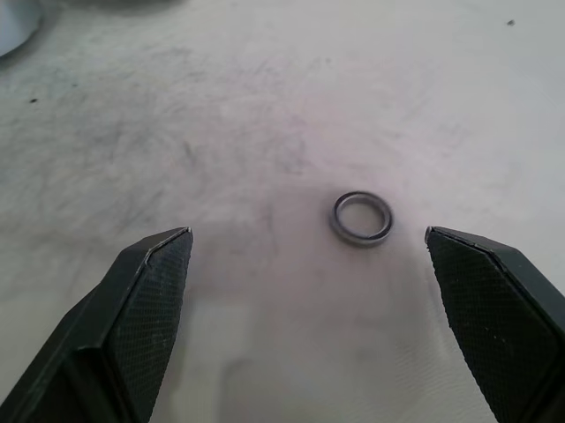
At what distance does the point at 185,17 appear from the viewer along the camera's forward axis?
195 millimetres

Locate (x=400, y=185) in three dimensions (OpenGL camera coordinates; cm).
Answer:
(4.5, 1.0, -12.9)

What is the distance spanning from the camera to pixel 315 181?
0.131 metres

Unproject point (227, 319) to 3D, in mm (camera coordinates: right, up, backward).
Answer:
(-15, -32, -104)

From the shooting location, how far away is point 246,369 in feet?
0.316

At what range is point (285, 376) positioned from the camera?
3.74 inches

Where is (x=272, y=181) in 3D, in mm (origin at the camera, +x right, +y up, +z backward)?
(-2, 11, -131)

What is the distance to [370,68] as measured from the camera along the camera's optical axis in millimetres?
167

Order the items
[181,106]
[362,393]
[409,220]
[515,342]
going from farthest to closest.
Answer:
[181,106], [409,220], [362,393], [515,342]

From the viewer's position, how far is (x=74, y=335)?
0.057 metres

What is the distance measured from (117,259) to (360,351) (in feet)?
0.224

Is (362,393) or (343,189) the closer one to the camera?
(362,393)

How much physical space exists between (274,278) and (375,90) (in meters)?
0.100

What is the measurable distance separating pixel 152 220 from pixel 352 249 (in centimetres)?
6.9

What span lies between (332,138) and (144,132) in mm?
77

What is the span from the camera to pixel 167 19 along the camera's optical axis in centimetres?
19.4

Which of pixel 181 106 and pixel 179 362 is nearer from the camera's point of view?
pixel 179 362

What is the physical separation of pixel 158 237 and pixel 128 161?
0.060 m

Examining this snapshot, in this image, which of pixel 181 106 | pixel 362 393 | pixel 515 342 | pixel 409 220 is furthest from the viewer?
pixel 181 106

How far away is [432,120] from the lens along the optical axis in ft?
0.484

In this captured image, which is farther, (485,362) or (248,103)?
(248,103)

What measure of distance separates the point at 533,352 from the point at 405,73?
138 millimetres

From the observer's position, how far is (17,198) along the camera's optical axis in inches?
5.03
